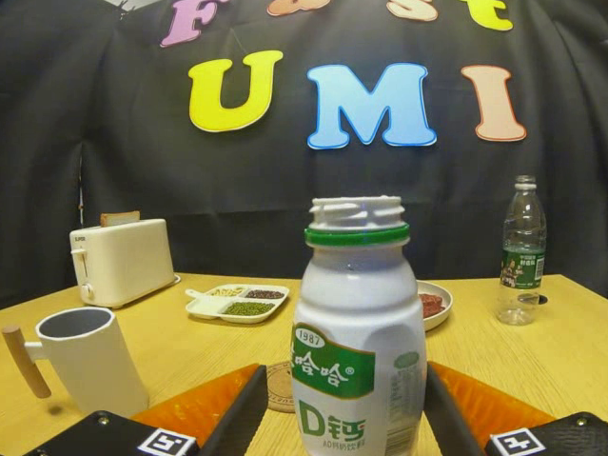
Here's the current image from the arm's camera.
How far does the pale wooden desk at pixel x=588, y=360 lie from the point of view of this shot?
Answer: approx. 19.2 cm
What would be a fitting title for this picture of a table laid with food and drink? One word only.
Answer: Breakfast
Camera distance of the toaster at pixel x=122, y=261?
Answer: approx. 50.8 cm
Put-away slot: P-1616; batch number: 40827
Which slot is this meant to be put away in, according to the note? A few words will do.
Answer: Slot P-1616
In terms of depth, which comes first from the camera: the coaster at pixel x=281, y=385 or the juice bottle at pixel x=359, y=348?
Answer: the juice bottle
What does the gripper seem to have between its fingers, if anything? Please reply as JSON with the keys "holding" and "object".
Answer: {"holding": true, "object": "white bottle with a green and white label"}
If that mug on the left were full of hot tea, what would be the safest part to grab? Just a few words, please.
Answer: Its wooden handle
